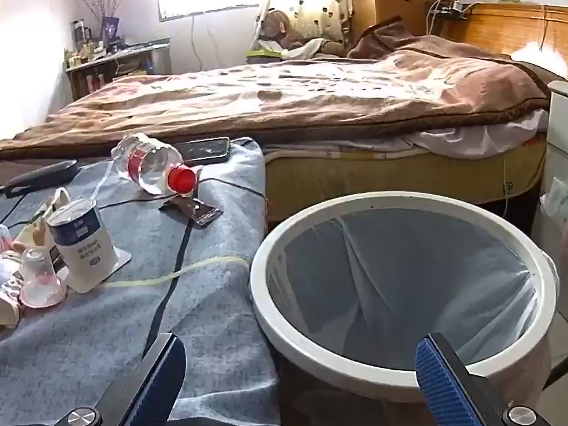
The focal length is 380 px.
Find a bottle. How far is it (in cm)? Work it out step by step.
Pixel: (146, 161)
Edges: (141, 188), (168, 144)
Size in pixels = √((168 - 141)² + (188 - 144)²) = 52 px
Real size ≈ 6.0 cm
Distance from the camera = focal length · real size / size in pixels = 380 · 6.0 / 52 = 43.8 cm
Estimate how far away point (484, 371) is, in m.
0.187
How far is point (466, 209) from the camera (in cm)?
34.6
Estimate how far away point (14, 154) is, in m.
0.763
